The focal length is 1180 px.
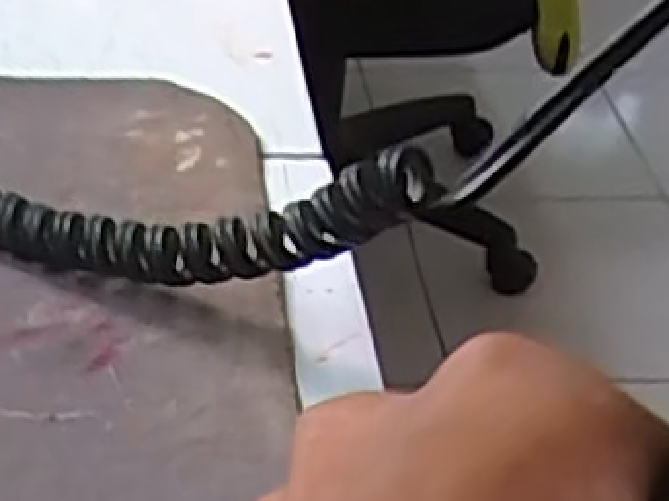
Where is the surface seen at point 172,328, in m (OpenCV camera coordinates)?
(-0.038, 0.018, 0.272)

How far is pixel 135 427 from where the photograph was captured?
0.800 ft

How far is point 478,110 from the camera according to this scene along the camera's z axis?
74.08 inches

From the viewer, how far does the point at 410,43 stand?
4.118ft

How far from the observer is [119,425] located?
9.58 inches

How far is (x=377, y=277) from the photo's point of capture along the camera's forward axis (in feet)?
4.90

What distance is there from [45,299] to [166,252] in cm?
3.3

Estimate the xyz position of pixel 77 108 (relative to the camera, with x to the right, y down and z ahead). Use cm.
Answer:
(-7.7, -4.2, 34.9)

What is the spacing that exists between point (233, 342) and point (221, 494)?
47 millimetres

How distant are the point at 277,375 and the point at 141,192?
0.08m

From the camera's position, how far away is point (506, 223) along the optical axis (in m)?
1.52

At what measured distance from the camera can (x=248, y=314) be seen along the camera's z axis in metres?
0.28

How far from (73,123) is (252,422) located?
133 millimetres

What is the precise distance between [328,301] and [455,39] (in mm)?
1020

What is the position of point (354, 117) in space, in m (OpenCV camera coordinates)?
(0.025, -0.196, 1.812)

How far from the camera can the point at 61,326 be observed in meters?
0.27

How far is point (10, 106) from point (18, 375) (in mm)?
120

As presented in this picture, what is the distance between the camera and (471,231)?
1.48m
